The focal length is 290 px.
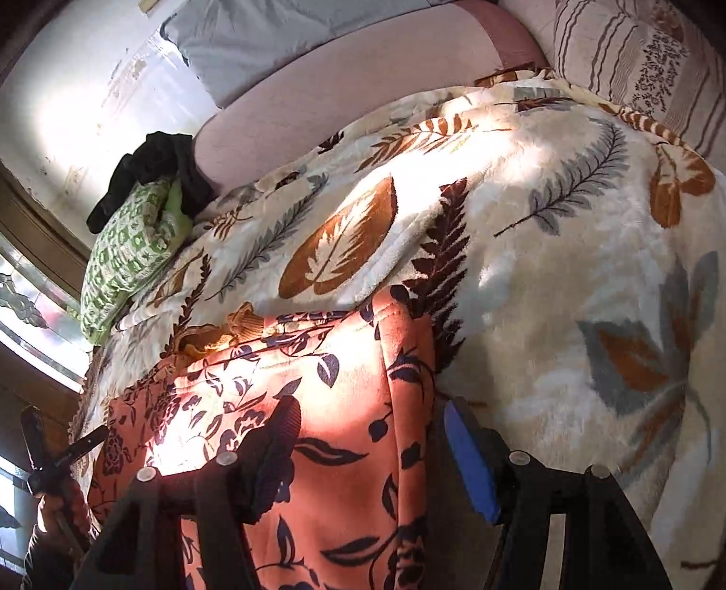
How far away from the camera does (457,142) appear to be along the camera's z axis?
297 mm

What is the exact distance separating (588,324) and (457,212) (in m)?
0.149

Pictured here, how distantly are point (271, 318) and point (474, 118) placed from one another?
351 millimetres

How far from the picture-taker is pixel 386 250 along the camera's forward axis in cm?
26.0

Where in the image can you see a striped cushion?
[641,58]

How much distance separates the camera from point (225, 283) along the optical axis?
1.253 ft

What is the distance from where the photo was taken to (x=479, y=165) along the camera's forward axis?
25.8cm

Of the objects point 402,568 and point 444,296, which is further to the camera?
point 444,296

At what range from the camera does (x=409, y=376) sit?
14.2 centimetres

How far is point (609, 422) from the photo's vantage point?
10.0 cm

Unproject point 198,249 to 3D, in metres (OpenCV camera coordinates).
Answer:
(-0.325, -0.097, 0.512)

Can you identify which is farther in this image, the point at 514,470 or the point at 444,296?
the point at 444,296

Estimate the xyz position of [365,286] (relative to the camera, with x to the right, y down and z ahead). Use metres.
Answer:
(0.002, -0.007, 0.241)

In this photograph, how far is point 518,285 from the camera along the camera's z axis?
0.176 meters

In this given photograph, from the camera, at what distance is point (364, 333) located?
18.1 centimetres

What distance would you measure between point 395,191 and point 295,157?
281 millimetres

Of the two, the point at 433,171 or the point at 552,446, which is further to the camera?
the point at 433,171

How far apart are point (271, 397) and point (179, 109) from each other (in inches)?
35.86

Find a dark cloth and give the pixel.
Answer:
(150, 168)
